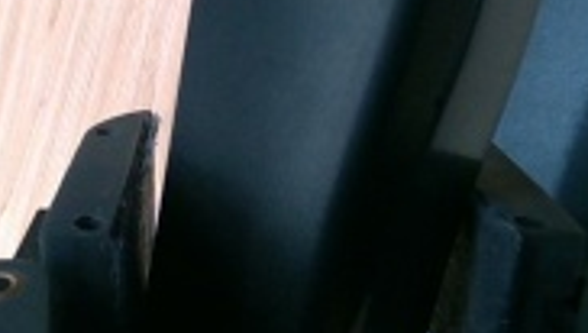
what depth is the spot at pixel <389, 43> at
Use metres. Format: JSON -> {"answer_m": 0.056}
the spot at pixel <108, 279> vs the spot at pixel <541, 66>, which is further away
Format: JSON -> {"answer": "spot at pixel <541, 66>"}
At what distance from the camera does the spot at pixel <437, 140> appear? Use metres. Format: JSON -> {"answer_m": 0.062}
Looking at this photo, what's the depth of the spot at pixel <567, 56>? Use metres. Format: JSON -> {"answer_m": 0.143}
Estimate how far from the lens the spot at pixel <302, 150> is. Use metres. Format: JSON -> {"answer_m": 0.061}
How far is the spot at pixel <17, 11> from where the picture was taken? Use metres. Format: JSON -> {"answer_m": 0.341}
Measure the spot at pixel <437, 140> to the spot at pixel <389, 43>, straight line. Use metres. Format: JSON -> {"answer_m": 0.011}
